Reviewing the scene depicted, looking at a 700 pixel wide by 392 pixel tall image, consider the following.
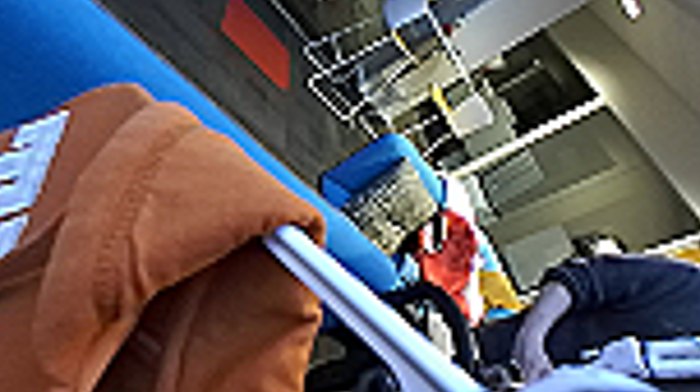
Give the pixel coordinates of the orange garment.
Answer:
[126,265]

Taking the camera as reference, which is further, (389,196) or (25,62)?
(389,196)

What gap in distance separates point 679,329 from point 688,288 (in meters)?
0.10

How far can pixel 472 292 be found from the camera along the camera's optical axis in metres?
1.78

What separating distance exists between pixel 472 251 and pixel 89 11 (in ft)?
5.26

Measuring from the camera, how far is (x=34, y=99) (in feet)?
1.87

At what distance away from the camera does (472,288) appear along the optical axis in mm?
1790

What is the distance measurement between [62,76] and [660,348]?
1077 mm

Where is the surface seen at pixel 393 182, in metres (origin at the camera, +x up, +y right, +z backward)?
(0.053, 0.170, -1.619)

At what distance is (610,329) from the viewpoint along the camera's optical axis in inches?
36.24

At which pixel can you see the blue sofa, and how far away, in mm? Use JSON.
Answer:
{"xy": [34, 43], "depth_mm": 534}

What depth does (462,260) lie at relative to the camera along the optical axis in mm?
1807

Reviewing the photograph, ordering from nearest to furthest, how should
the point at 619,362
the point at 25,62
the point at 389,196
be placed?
the point at 25,62, the point at 619,362, the point at 389,196

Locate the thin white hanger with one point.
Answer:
[361,325]

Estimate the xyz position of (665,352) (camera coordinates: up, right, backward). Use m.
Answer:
(-0.286, 0.576, -0.744)

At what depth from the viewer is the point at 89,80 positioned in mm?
570

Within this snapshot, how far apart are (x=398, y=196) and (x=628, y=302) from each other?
0.87 m

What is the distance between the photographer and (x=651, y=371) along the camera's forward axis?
2.405 ft

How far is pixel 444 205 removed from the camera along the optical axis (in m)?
1.80

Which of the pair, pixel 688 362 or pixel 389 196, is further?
pixel 389 196
